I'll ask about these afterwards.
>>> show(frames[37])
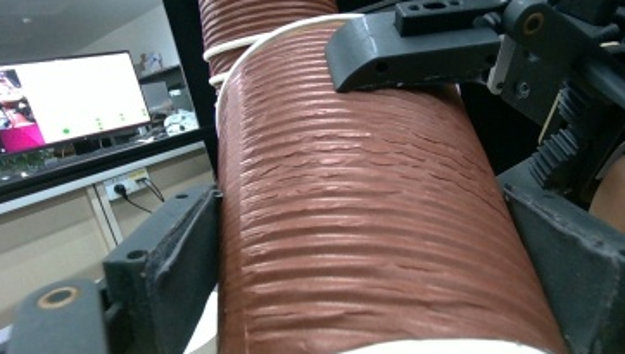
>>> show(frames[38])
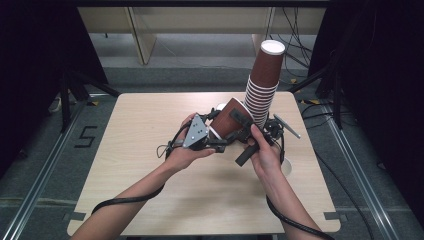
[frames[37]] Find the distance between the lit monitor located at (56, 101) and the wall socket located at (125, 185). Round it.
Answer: 0.5 m
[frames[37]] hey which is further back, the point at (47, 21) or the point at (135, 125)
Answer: The point at (47, 21)
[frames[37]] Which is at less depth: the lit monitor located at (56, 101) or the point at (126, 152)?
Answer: The point at (126, 152)
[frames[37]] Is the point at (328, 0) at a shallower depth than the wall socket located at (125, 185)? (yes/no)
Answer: Yes
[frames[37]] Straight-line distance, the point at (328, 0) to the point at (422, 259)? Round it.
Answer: 0.2 m
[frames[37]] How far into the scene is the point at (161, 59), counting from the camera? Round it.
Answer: 5.4 m
